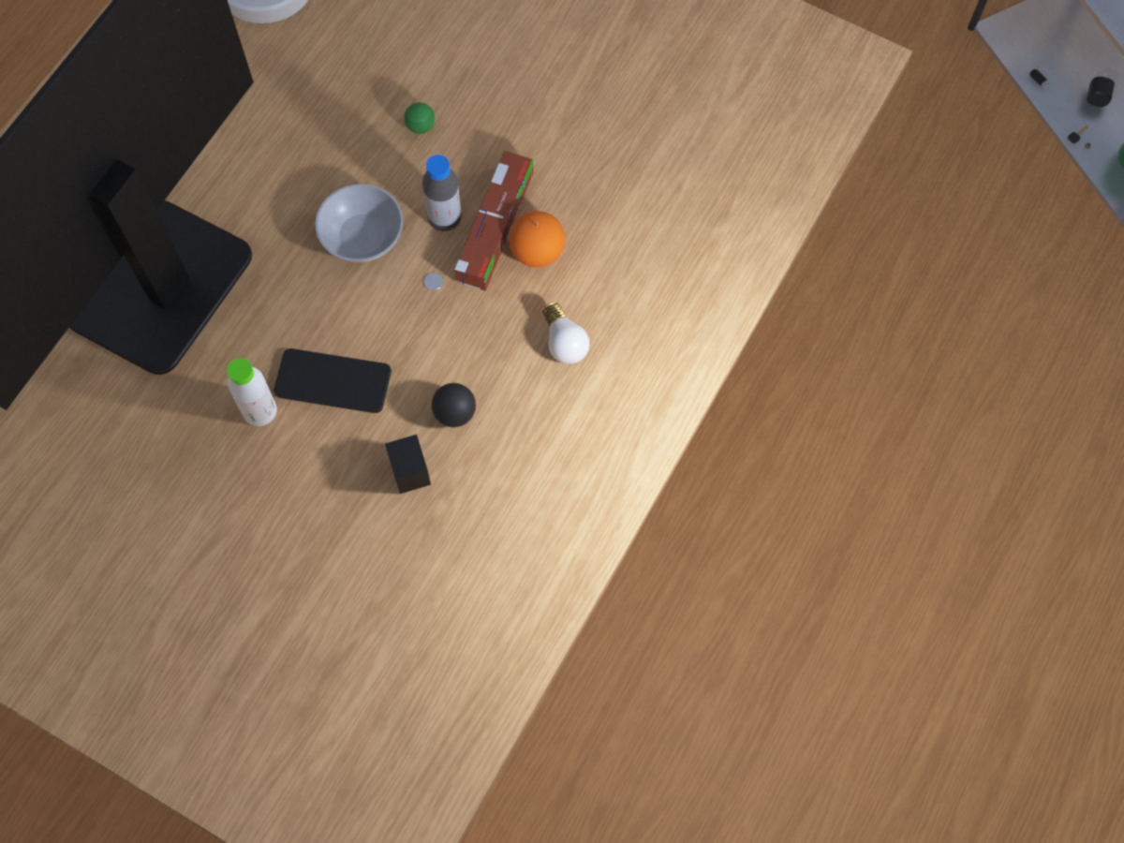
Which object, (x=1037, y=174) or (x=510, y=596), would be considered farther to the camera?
(x=1037, y=174)

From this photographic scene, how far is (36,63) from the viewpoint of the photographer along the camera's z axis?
9.079 feet

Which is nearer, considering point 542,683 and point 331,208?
point 542,683

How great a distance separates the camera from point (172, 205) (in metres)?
1.951

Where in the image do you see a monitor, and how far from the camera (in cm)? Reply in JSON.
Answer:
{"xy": [112, 188], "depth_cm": 165.1}

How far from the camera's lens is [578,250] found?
1.943 metres

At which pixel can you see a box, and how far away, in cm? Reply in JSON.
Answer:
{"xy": [494, 221], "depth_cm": 191.6}

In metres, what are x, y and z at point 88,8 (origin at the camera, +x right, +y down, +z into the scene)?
(-0.924, -0.805, 2.815)

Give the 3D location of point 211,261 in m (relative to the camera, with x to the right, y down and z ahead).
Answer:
(-0.467, -0.213, 1.920)

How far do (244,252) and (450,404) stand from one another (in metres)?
0.373

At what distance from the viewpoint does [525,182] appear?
1.953 metres

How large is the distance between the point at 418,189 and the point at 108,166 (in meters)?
0.456

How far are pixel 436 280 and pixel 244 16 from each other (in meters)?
0.505

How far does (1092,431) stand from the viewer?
2507mm

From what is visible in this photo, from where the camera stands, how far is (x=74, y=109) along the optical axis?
154.3cm

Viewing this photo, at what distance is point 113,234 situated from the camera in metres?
1.727

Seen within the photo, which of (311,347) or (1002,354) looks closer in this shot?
(311,347)

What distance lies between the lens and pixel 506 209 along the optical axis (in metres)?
1.923

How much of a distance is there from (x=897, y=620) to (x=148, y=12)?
1501 millimetres
